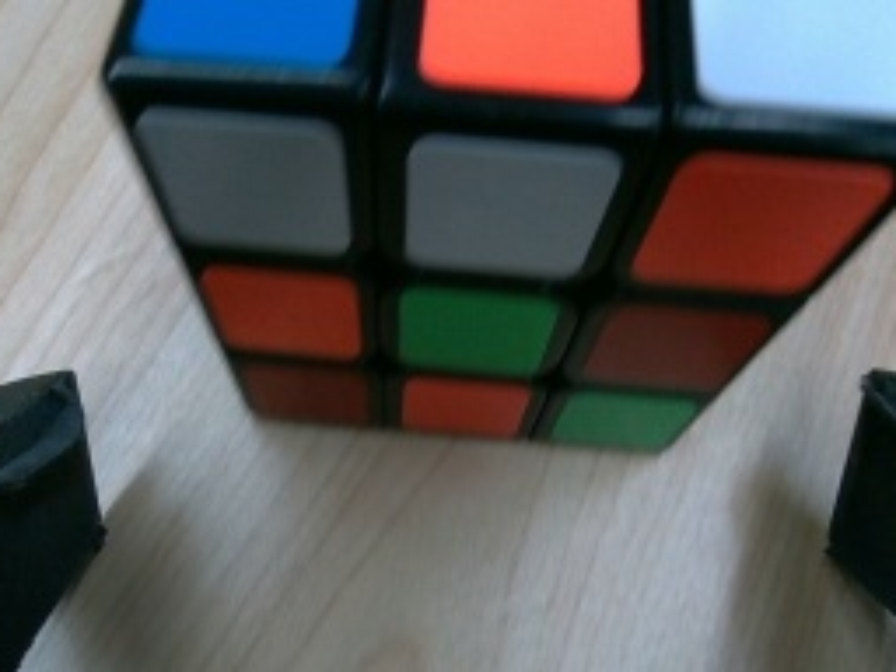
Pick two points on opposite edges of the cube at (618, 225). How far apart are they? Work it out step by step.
Actual size ~ 5.1 cm
Opposite edges: (169, 225), (876, 225)
Apparent size = 876 - 169 = 707 px
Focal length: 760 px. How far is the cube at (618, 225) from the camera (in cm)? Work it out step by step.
Depth = focal length * actual size / apparent size = 760 * 5.1 / 707 = 5.5 cm
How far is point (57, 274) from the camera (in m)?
0.11
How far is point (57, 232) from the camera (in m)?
0.11
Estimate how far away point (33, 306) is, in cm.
10.8
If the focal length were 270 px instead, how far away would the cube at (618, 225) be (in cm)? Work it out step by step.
Depth = focal length * actual size / apparent size = 270 * 5.1 / 707 = 1.9 cm
